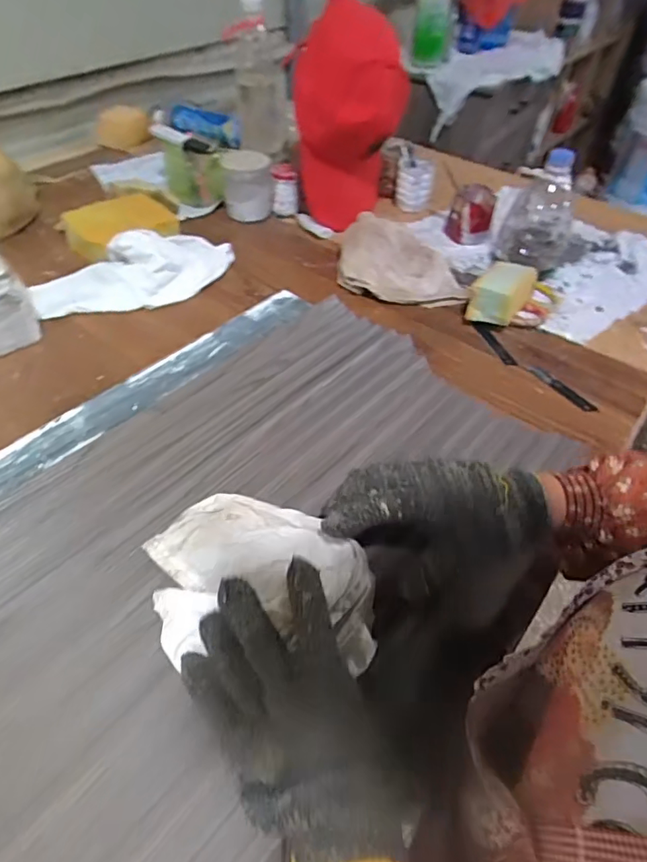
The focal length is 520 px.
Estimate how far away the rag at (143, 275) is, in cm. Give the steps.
Edges: (29, 288), (230, 266)
Actual size: about 28.5 cm
Size in the image = sqrt((230 - 29)^2 + (288 - 266)^2) = 202 px
Distance from the camera = focal length * actual size / size in the image = 520 * 28.5 / 202 = 73.4 cm
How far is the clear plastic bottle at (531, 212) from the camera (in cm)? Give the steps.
Edges: (573, 151), (511, 263)
Actual size: about 19.2 cm
Size in the image = sqrt((573 - 511)^2 + (263 - 151)^2) = 128 px
Distance from the camera = focal length * actual size / size in the image = 520 * 19.2 / 128 = 78.0 cm
